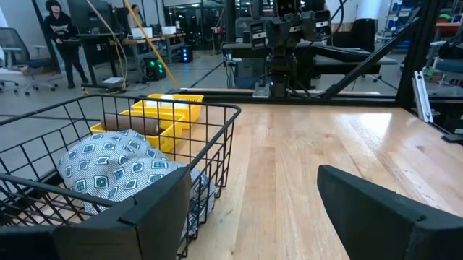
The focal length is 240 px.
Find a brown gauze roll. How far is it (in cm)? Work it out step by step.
Location: (114, 122)
Endpoints: (101, 120), (158, 127)
Apparent size = sqrt((158 - 101)**2 + (127 - 120)**2) = 57 px
Actual size ~ 10.7 cm
Depth = focal length * actual size / apparent size = 240 * 10.7 / 57 = 45.1 cm
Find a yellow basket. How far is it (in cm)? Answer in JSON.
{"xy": [168, 147], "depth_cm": 47.1}
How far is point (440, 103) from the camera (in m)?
0.689
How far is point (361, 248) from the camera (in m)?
0.077
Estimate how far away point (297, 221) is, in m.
0.313
